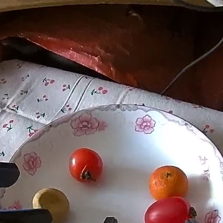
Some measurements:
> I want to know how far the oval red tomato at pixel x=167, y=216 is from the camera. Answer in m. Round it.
Approximately 0.20 m
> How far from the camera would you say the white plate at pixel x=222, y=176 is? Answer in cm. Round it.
Approximately 22 cm
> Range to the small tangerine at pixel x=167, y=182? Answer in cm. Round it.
Approximately 22 cm
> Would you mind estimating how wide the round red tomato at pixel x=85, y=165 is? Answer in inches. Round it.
Approximately 1 in
